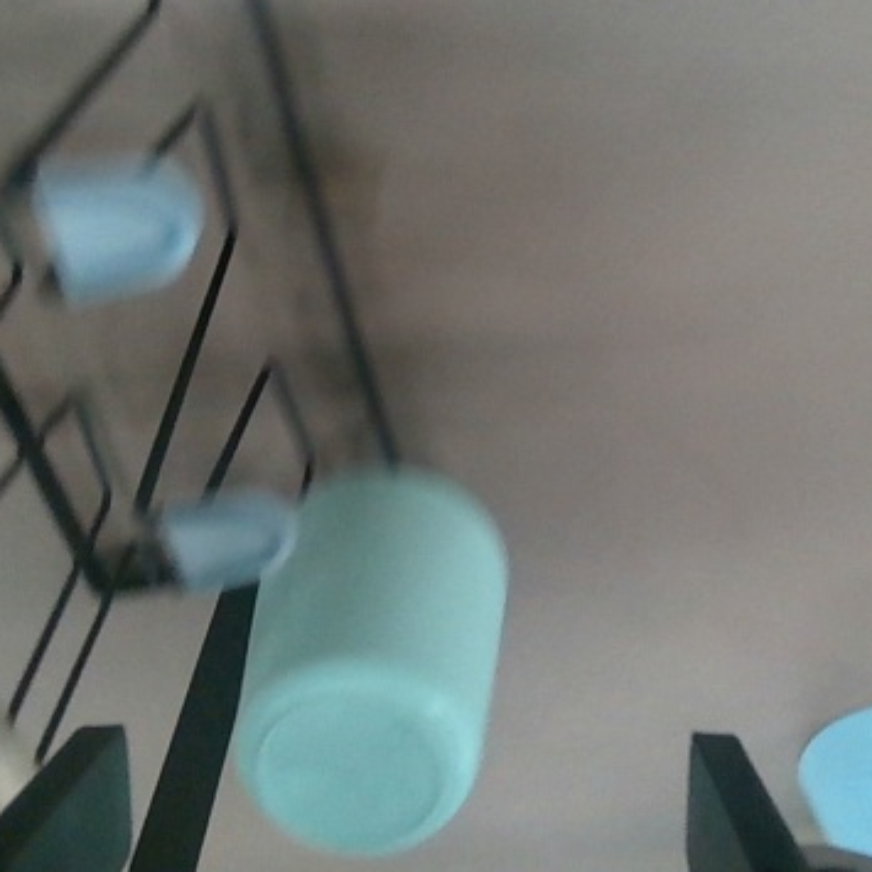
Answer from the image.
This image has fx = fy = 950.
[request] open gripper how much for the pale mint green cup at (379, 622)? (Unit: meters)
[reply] 0.067 meters
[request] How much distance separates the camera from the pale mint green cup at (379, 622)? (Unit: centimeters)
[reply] 25.1 centimeters
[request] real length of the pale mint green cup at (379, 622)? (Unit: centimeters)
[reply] 11.2 centimeters
